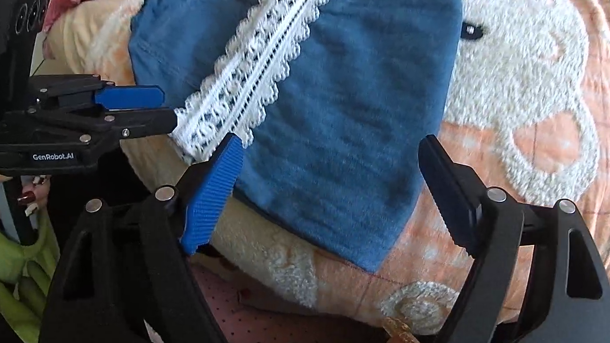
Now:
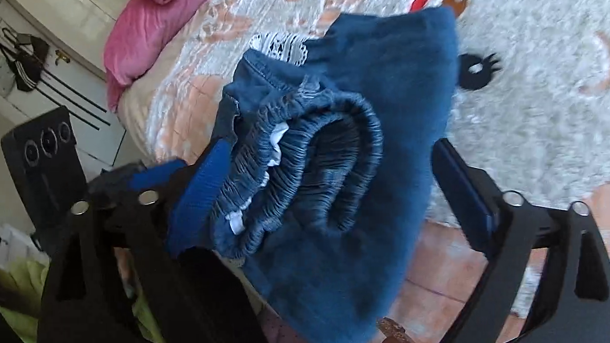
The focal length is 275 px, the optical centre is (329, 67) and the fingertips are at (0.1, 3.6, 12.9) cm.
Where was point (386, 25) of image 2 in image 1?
out of view
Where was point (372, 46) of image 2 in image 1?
out of view
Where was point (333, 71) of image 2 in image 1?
[361, 2]
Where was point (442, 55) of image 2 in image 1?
[454, 10]
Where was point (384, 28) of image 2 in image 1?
out of view
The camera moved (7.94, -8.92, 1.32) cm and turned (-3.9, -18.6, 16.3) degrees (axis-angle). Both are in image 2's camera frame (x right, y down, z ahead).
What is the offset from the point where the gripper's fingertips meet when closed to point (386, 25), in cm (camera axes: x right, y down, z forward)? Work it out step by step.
In image 1: out of view, so can't triangulate
Estimated depth ≈ 17.6 cm
Right of the camera = (x - centre x) * depth / focal length = (386 - 329) * 17.6 / 275 = 3.6 cm
Down from the camera = (y - centre y) * depth / focal length = (25 - 67) * 17.6 / 275 = -2.7 cm
Offset = (right, down, depth) - fingertips = (3.6, -2.7, 17.6) - (0.1, 3.6, 12.9) = (3.5, -6.3, 4.7) cm
If I closed now, would that point be between the fingertips? no
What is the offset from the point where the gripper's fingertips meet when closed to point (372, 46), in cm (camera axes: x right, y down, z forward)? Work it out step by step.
In image 1: out of view, so can't triangulate
Estimated depth ≈ 18.0 cm
Right of the camera = (x - centre x) * depth / focal length = (372 - 329) * 18.0 / 275 = 2.8 cm
Down from the camera = (y - centre y) * depth / focal length = (46 - 67) * 18.0 / 275 = -1.4 cm
Offset = (right, down, depth) - fingertips = (2.8, -1.4, 18.0) - (0.1, 3.6, 12.9) = (2.7, -5.0, 5.1) cm
If I closed now, would that point be between the fingertips? no
